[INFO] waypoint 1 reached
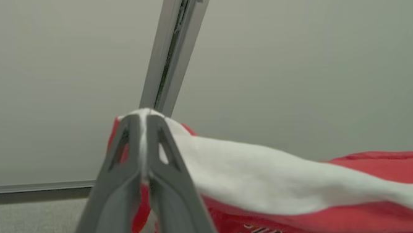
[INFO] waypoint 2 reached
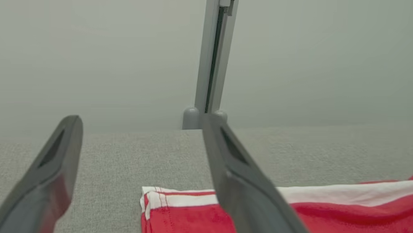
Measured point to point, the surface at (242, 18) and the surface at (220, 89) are 17.5 centimeters apart.
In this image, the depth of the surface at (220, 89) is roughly 75.6 centimeters.
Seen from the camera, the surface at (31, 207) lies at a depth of 6.3 centimeters.
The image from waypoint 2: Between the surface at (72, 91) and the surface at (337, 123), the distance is 69.8 centimeters.
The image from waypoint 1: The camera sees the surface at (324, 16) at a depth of 50.8 centimeters.
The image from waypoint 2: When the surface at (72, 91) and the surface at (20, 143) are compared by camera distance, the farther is the surface at (72, 91).
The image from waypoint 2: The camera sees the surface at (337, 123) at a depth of 89.3 centimeters.
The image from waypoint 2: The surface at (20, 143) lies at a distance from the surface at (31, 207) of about 36.8 centimeters.
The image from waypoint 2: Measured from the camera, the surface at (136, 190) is 30.7 centimeters away.
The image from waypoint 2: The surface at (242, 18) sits 67.5 centimeters from the camera.
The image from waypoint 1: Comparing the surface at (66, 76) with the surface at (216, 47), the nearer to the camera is the surface at (66, 76).
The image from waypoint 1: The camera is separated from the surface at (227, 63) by 49.7 centimeters.
